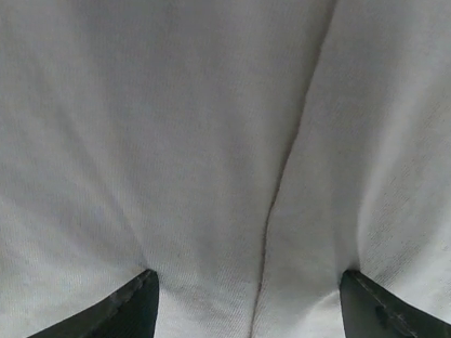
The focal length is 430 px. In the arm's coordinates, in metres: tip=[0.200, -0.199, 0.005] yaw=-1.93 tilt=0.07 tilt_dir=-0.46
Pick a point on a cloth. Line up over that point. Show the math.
Cloth: pixel (249, 131)
Spot straight below the gripper: (254, 277)
Offset right in the picture ~ -0.001 m
Offset up in the picture ~ 0.062 m
Picture right, in the arm's axes = (cos(yaw), sin(yaw)) = (cos(-1.93), sin(-1.93)) = (-0.352, -0.936)
Picture up, in the arm's axes = (-sin(yaw), cos(yaw)) = (0.936, -0.352)
Move = offset right * picture right + offset up * picture up = -0.001 * (-0.352, -0.936) + 0.062 * (0.936, -0.352) = (0.058, -0.021) m
Goal = tip + move = (0.200, -0.199) + (0.058, -0.021) = (0.258, -0.220) m
Length of the move = sqrt(0.058**2 + (-0.021)**2) = 0.062 m
Lined up to begin with (within 0.02 m)? 0.062 >= 0.02, so no
